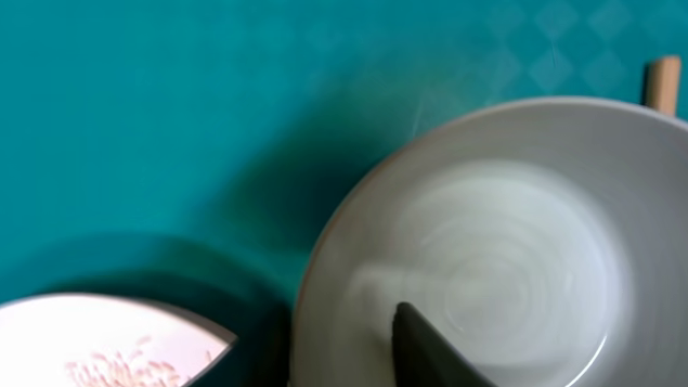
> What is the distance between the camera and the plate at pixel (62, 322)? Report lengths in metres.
0.128
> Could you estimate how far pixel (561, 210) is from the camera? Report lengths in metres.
0.118
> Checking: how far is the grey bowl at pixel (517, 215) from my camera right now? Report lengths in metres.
0.118
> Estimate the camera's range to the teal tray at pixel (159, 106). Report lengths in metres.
0.134
